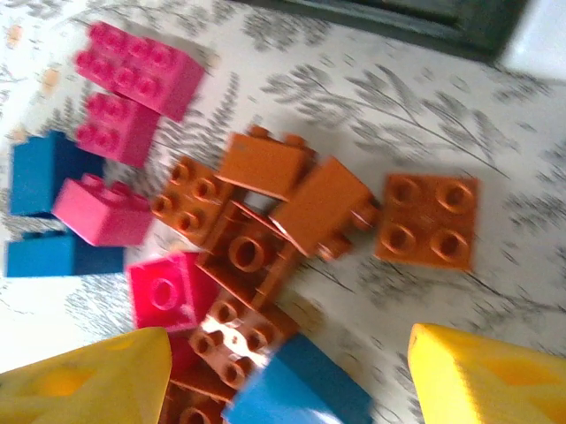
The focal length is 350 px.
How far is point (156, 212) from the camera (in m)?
0.15
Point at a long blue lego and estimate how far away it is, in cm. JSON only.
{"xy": [51, 253], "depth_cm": 16.2}
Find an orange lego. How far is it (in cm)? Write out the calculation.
Location: (429, 209)
Opposite edges: (383, 215), (474, 224)
Size in the image = sqrt((474 - 383)^2 + (224 - 215)^2) = 91 px
True size ≈ 2.9 cm
Depth = focal length * true size / size in the image = 350 * 2.9 / 91 = 11.2 cm
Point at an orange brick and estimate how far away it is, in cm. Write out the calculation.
Location: (268, 167)
Opposite edges: (229, 148), (305, 173)
Size in the image = sqrt((305 - 229)^2 + (173 - 148)^2) = 80 px
True size ≈ 3.1 cm
Depth = focal length * true size / size in the image = 350 * 3.1 / 80 = 13.6 cm
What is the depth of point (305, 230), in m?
0.12
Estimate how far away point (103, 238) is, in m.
0.16
